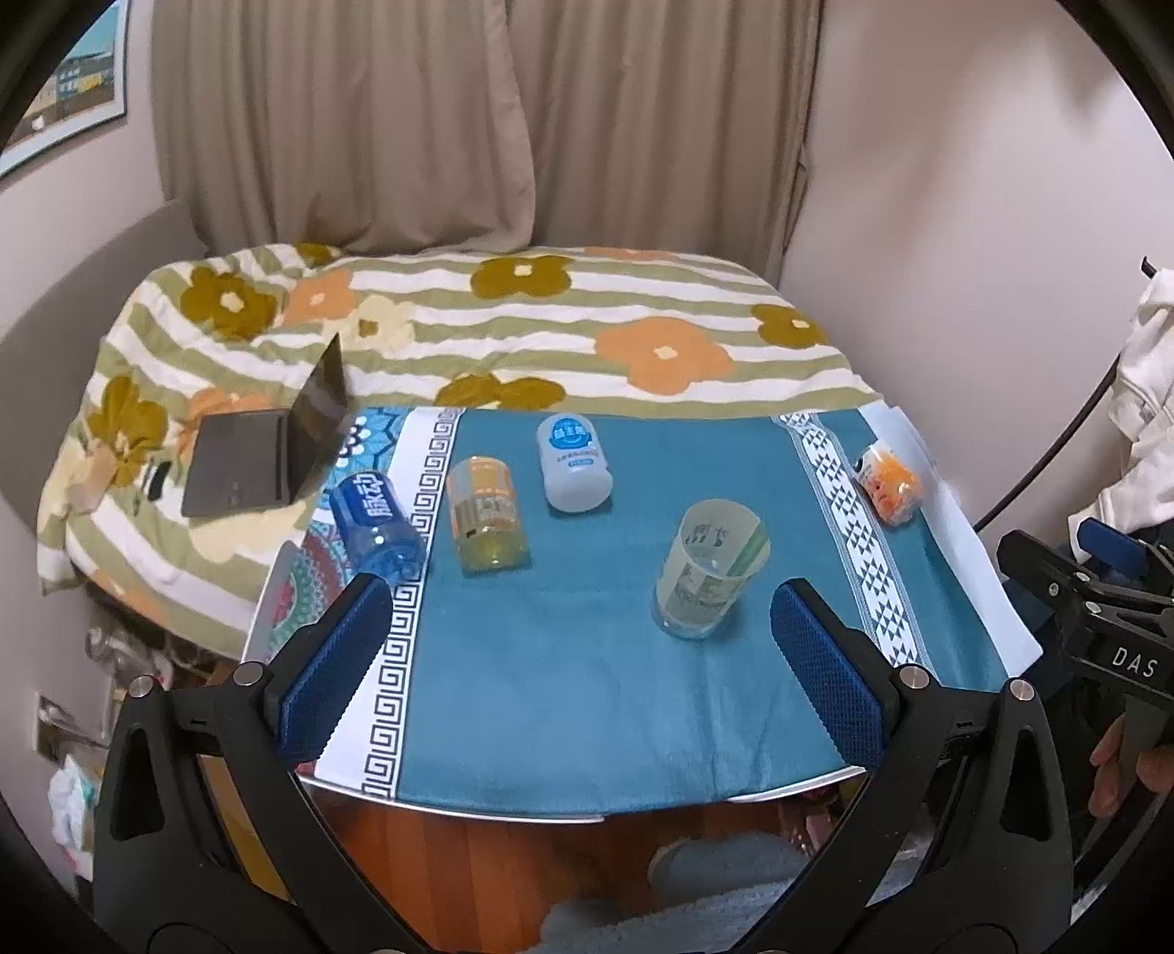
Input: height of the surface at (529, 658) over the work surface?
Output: It's 0.0 cm up.
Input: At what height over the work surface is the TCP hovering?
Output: I'd estimate 21.9 cm.
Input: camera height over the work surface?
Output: The camera is at 33.6 cm.
